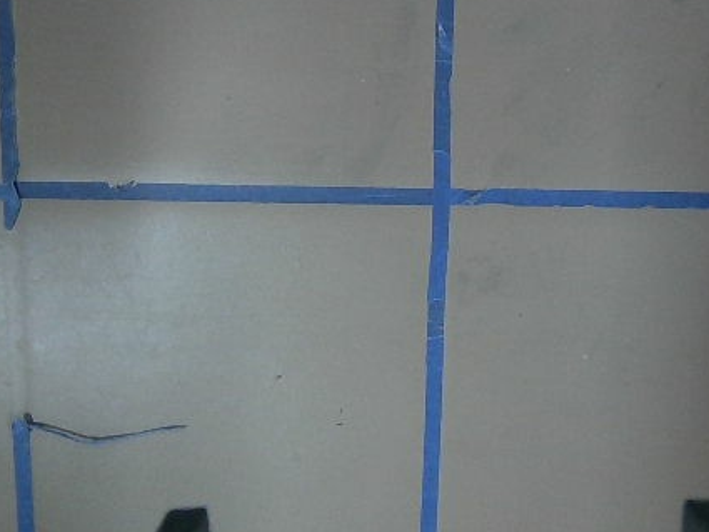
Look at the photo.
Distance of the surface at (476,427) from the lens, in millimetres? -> 477
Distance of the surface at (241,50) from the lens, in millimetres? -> 436
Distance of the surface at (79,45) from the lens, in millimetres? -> 436
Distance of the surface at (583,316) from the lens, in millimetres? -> 464
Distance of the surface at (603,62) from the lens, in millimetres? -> 437
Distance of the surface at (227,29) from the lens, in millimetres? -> 434
